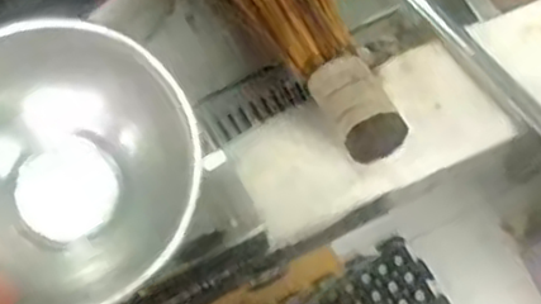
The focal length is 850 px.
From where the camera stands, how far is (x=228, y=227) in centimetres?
63.7

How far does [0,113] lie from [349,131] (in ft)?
0.96

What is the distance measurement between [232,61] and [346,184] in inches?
7.19

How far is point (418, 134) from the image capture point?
683 mm

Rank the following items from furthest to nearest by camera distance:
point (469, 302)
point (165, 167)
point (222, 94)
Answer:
point (469, 302)
point (222, 94)
point (165, 167)

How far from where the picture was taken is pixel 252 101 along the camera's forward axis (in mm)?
788

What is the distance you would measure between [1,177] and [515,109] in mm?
425

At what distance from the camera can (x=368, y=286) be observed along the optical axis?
4.473 ft

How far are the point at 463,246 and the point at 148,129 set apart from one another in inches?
41.61

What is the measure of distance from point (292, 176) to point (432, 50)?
15.9 cm

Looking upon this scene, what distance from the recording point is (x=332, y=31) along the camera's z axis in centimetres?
67.4

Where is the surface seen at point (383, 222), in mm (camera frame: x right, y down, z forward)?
(183, 114, 1409)

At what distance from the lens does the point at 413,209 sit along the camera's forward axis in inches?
55.86

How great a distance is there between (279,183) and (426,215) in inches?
31.27

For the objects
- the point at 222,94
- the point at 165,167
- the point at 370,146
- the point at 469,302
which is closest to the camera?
the point at 165,167

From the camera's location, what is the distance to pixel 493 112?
0.70 m

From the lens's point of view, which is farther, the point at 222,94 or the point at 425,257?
the point at 425,257

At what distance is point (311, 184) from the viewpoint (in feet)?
2.21

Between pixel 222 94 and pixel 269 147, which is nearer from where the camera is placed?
pixel 269 147

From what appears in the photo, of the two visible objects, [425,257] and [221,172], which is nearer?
[221,172]

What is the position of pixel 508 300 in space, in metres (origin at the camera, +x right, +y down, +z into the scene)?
(0.372, 0.233, 1.372)

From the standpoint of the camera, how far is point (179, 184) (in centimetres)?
42.5

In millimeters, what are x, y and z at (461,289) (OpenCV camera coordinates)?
(301, 216, 1375)
